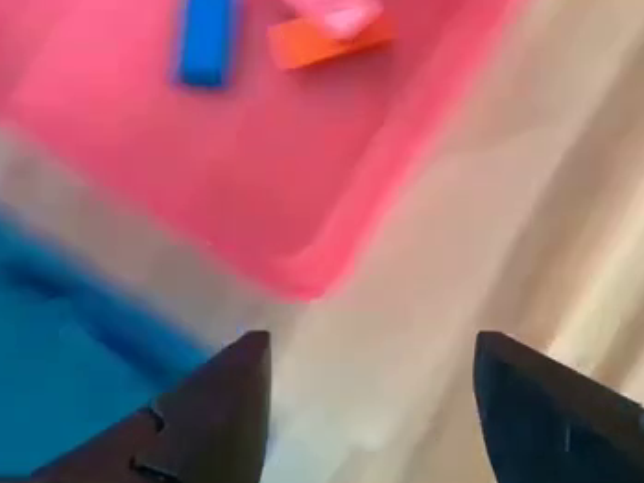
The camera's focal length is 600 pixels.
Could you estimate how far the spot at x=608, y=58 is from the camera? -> ~28.6 centimeters.
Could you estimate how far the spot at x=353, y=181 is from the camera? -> ~27.3 centimeters.
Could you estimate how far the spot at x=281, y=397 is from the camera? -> ~27.0 centimeters.
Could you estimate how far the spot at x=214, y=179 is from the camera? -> ~26.7 centimeters.
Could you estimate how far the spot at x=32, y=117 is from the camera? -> ~25.8 centimeters.
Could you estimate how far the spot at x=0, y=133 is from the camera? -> ~25.7 centimeters.
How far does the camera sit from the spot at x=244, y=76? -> ~26.8 centimeters.
